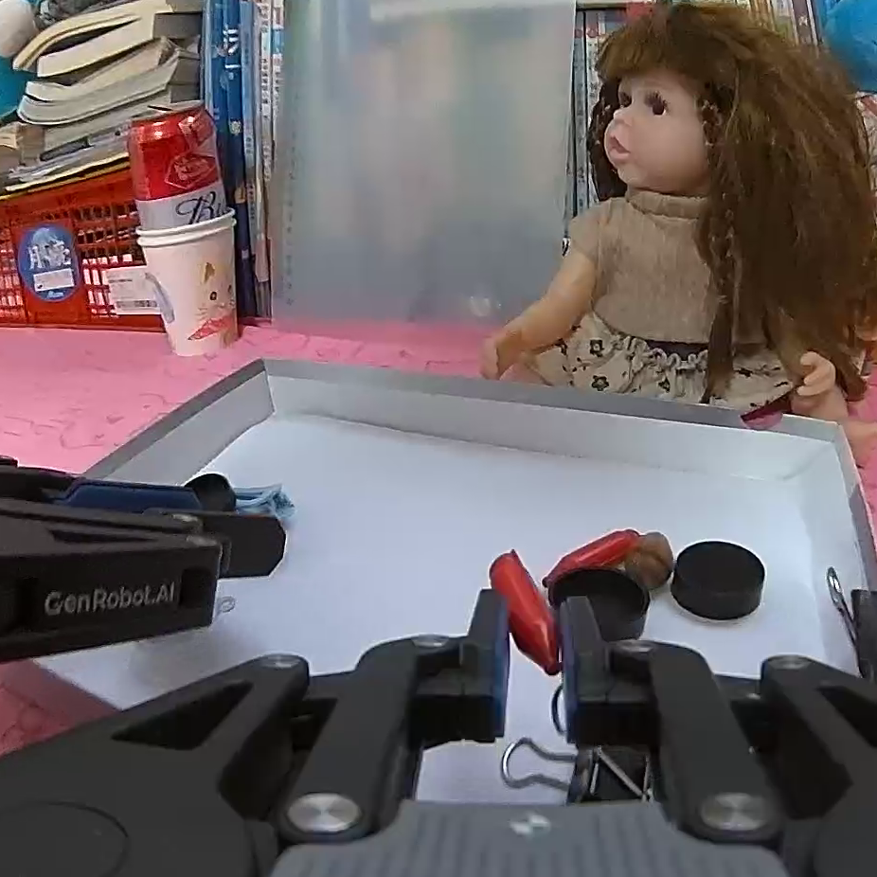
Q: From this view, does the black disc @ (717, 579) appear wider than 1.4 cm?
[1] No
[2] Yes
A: [2] Yes
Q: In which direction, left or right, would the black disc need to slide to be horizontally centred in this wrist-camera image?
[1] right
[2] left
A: [2] left
